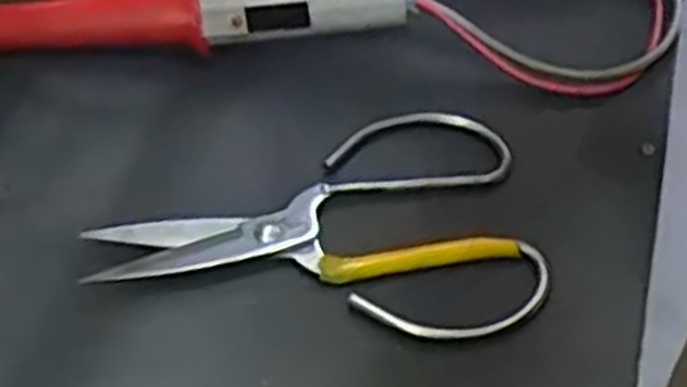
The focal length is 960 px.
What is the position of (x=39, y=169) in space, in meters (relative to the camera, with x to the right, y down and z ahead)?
(-0.147, -0.011, 0.469)

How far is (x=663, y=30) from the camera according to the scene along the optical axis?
518 mm

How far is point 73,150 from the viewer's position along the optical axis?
475 millimetres

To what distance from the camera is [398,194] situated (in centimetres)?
45.4

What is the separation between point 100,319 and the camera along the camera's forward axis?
410 mm

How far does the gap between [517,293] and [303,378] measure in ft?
0.329

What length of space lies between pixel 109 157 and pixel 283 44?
0.344ft

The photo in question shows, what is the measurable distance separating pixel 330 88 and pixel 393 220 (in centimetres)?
8.4

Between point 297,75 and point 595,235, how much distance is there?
0.170m

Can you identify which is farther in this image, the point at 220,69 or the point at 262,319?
the point at 220,69

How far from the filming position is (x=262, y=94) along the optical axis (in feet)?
1.629

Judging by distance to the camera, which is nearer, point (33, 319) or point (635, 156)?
point (33, 319)

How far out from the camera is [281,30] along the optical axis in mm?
495

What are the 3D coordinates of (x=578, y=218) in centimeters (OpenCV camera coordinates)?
(11.1, 1.2, 45.2)

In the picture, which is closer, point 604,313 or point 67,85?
point 604,313

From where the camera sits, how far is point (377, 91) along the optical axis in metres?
0.501

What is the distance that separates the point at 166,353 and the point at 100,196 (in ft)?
0.335

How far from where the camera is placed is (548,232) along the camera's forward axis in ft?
1.474

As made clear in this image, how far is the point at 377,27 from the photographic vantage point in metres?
0.498

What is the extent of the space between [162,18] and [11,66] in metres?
0.084

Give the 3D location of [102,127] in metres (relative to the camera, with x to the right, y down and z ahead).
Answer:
(-0.119, -0.032, 0.478)
